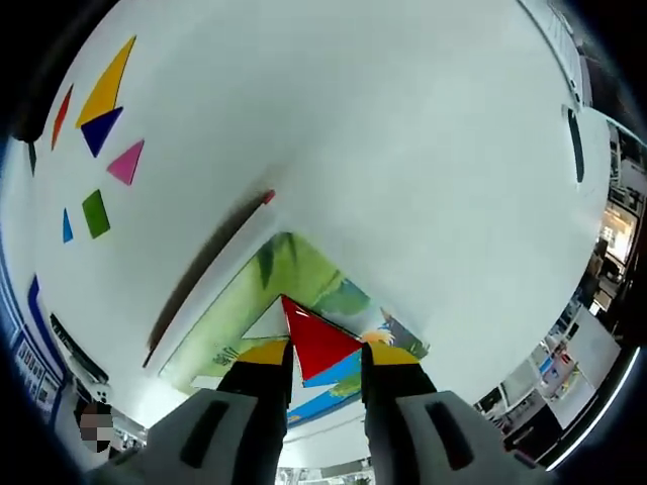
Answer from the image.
| the white worktop @ [403, 153]-pixel [408, 288] closer to camera | the white worktop @ [403, 153] |
| pixel [223, 156]-pixel [340, 249] closer to camera | pixel [223, 156] |
| pixel [237, 229]-pixel [319, 89] closer to camera | pixel [319, 89] |
| depth of the pattern sheet @ [304, 284] | 107 millimetres |
| real distance pixel [237, 229] to pixel [408, 288] | 121 millimetres |
| pixel [298, 233] camera depth | 96 millimetres |
| pixel [252, 302] z-depth | 105 millimetres |
